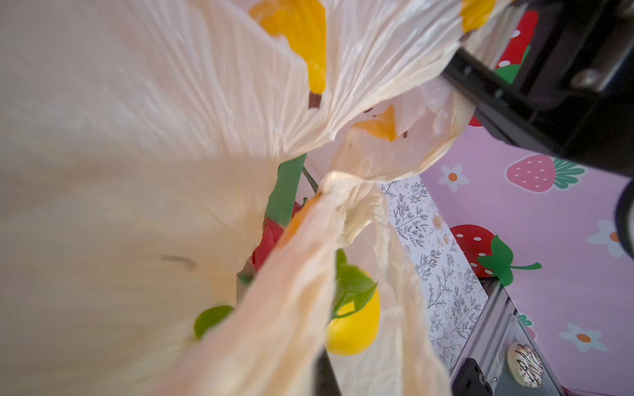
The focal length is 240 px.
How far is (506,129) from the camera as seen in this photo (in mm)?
115

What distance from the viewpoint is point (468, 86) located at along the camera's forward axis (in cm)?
10.9

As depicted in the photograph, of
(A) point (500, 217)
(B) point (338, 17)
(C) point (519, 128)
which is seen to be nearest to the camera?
(B) point (338, 17)

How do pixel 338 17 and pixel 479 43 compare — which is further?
pixel 479 43

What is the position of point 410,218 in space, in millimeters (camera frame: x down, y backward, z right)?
(40, -477, 181)

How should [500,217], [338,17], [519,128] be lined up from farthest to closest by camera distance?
1. [500,217]
2. [519,128]
3. [338,17]

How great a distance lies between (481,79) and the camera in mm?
108

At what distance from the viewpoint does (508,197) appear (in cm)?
49.3

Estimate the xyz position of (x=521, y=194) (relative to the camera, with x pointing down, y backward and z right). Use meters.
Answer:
(-0.004, -0.476, 0.387)

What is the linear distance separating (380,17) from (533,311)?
0.701m

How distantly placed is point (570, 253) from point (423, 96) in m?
0.548

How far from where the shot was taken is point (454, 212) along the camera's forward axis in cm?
57.5

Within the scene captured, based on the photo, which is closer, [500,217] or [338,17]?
[338,17]

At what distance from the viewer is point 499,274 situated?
1.830 ft

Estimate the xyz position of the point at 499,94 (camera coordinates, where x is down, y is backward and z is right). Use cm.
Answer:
(-4.0, -10.6, 7.5)

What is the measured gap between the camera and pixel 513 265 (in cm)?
53.2

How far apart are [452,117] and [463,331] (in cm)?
47.2

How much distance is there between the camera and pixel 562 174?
1.402ft

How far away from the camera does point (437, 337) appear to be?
408 mm

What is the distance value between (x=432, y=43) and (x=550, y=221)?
1.764 ft

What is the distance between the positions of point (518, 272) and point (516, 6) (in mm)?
596

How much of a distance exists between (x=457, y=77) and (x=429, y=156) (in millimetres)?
35

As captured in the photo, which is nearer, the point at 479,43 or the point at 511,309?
the point at 479,43
